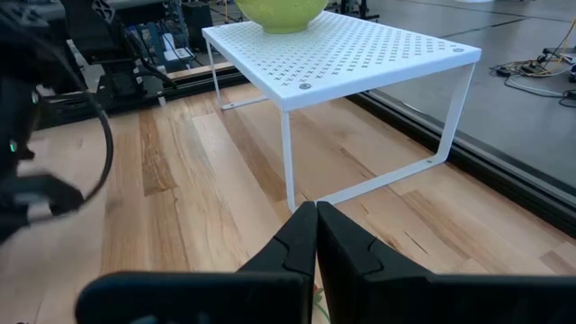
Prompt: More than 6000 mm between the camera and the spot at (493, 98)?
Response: No

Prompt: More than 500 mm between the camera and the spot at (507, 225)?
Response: No

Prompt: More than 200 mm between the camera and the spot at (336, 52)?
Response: Yes

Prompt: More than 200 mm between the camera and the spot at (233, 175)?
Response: Yes

